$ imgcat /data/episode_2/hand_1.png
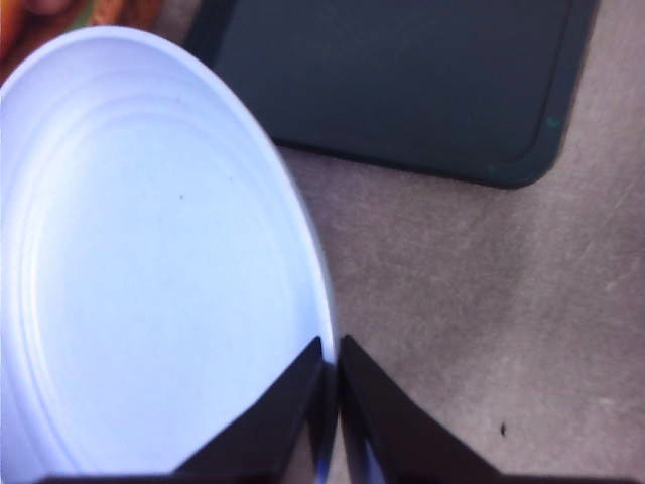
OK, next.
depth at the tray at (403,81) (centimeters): 29.2
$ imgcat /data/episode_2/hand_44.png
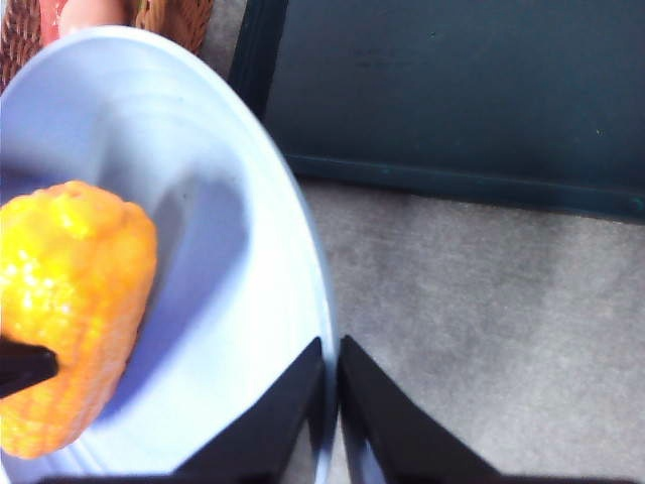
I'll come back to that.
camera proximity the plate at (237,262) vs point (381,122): plate at (237,262)
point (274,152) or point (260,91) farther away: point (260,91)
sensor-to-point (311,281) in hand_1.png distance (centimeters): 10.4
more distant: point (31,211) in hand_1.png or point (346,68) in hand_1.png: point (346,68) in hand_1.png
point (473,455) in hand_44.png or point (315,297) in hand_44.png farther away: point (315,297) in hand_44.png
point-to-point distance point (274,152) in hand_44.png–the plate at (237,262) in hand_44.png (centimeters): 5.0
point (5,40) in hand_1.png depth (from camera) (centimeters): 36.0
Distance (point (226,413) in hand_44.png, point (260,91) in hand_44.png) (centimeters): 21.6
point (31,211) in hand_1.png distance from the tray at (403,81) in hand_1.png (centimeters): 21.9
